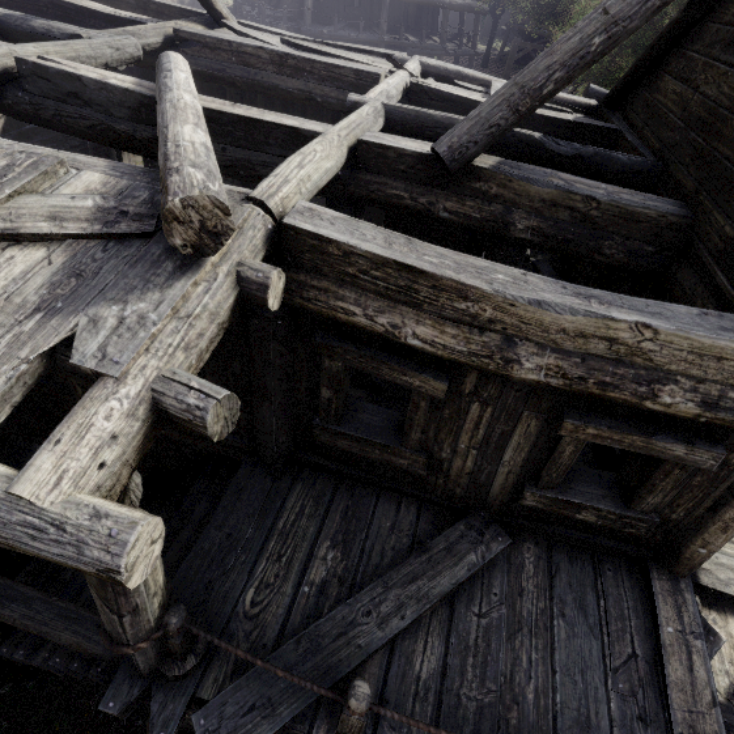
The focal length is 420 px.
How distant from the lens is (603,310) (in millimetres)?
3123

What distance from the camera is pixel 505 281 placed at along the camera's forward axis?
3.26 m

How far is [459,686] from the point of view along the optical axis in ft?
13.0

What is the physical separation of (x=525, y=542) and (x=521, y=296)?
321cm

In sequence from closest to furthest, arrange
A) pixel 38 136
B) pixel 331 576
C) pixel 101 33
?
pixel 331 576, pixel 101 33, pixel 38 136

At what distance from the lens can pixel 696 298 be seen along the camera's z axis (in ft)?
14.1

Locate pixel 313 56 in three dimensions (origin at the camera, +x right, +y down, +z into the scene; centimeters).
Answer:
(-105, -615, 802)

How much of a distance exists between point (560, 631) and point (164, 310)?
4787mm

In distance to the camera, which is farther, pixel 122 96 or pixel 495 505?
pixel 122 96

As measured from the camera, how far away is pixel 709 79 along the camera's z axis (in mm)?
5110

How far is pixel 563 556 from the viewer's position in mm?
4884

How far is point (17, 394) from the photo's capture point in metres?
2.41

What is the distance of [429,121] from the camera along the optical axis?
613 cm

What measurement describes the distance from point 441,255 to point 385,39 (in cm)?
2730

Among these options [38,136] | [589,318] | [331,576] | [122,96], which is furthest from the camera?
[38,136]

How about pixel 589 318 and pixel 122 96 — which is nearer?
pixel 589 318

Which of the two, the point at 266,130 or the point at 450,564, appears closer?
the point at 450,564

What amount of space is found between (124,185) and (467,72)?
8.96 m

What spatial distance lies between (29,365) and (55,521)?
966 millimetres

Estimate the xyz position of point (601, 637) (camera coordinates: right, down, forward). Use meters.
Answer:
(2.42, 2.77, 4.37)

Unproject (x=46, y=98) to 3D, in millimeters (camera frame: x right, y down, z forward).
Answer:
(-4320, -3641, 5637)

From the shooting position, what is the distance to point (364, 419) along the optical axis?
4829 millimetres

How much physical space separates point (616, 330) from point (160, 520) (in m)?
3.27
